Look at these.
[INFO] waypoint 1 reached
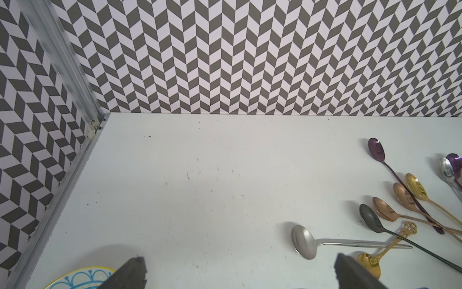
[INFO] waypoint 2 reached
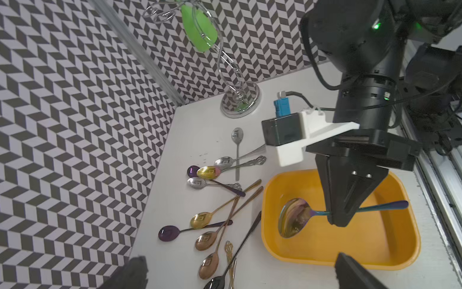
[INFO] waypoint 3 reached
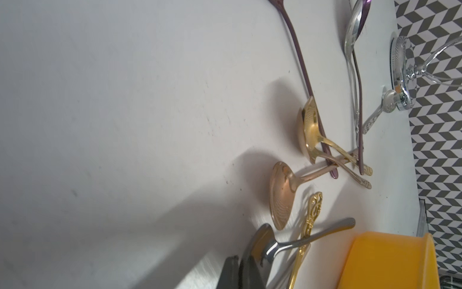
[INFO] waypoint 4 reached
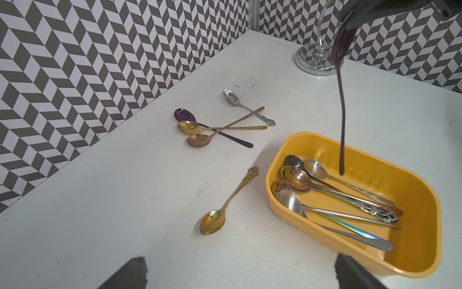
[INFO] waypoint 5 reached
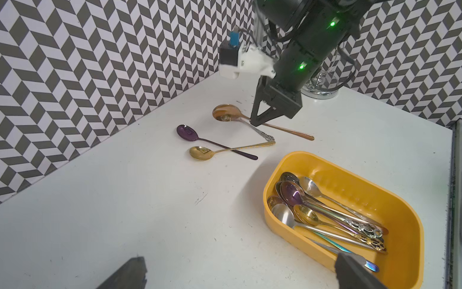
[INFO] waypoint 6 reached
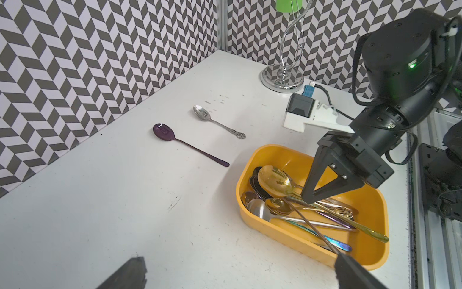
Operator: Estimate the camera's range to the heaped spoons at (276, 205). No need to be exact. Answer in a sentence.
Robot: The photo places the heaped spoons at (276, 205) at a depth of 0.38 m.
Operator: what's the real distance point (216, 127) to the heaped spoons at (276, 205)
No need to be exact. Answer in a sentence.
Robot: distance from point (216, 127) to the heaped spoons at (276, 205) is roughly 0.25 m
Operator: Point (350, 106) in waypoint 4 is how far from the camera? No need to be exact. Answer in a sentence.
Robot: The camera is separated from point (350, 106) in waypoint 4 by 0.52 m.
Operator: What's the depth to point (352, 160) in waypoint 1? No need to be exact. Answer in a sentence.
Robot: The camera's distance to point (352, 160) in waypoint 1 comes out to 0.47 m.
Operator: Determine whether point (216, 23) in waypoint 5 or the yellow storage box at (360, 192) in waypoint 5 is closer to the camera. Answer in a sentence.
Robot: Of point (216, 23) in waypoint 5 and the yellow storage box at (360, 192) in waypoint 5, the shallower in depth is the yellow storage box at (360, 192) in waypoint 5.
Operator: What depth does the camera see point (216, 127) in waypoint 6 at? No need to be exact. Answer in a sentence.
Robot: Looking through the camera, point (216, 127) in waypoint 6 is about 0.53 m away.
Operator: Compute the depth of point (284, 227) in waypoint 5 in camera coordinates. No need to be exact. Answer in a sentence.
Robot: Point (284, 227) in waypoint 5 appears at a camera distance of 0.32 m.
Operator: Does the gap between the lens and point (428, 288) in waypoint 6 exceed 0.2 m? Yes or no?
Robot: yes
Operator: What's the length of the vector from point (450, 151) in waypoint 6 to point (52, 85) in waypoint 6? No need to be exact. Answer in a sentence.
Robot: Measured point to point, point (450, 151) in waypoint 6 and point (52, 85) in waypoint 6 are 0.81 m apart.
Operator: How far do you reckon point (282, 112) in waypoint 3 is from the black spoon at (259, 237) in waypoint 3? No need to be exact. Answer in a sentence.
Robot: The vector from point (282, 112) in waypoint 3 to the black spoon at (259, 237) in waypoint 3 has a length of 0.08 m.
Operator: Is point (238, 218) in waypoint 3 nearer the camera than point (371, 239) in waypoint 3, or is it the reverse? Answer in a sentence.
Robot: Of point (238, 218) in waypoint 3 and point (371, 239) in waypoint 3, the shallower in depth is point (238, 218) in waypoint 3.
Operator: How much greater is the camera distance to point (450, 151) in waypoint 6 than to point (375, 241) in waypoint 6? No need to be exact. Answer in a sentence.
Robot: From the camera, point (450, 151) in waypoint 6 is more distant than point (375, 241) in waypoint 6 by 0.08 m.
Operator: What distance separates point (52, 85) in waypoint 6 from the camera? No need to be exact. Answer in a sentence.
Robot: Point (52, 85) in waypoint 6 is at a depth of 0.40 m.
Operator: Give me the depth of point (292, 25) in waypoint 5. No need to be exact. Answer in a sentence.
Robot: From where the picture was taken, point (292, 25) in waypoint 5 is about 0.26 m away.
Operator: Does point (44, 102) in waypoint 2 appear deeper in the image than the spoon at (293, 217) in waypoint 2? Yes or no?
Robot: yes
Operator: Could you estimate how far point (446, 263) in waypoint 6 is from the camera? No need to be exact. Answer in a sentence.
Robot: The depth of point (446, 263) in waypoint 6 is 0.35 m.
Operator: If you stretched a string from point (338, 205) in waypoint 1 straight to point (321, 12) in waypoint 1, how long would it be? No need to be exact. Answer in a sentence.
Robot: Measured in 3D, the distance from point (338, 205) in waypoint 1 to point (321, 12) in waypoint 1 is 0.35 m.
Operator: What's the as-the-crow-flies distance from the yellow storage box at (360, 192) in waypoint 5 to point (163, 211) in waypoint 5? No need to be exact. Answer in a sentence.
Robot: Measured in 3D, the distance from the yellow storage box at (360, 192) in waypoint 5 to point (163, 211) in waypoint 5 is 0.38 m.
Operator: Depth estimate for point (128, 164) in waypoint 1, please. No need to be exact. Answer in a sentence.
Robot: From the lens, point (128, 164) in waypoint 1 is about 0.40 m away.
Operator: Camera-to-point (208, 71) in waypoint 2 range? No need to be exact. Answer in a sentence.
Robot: The depth of point (208, 71) in waypoint 2 is 0.77 m.
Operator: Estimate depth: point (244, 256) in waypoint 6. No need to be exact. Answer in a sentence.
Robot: The estimated depth of point (244, 256) in waypoint 6 from the camera is 0.33 m.
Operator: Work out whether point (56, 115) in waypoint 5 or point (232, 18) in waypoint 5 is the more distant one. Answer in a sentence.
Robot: Comparing how far point (56, 115) in waypoint 5 and point (232, 18) in waypoint 5 are from the camera, the farther is point (232, 18) in waypoint 5.
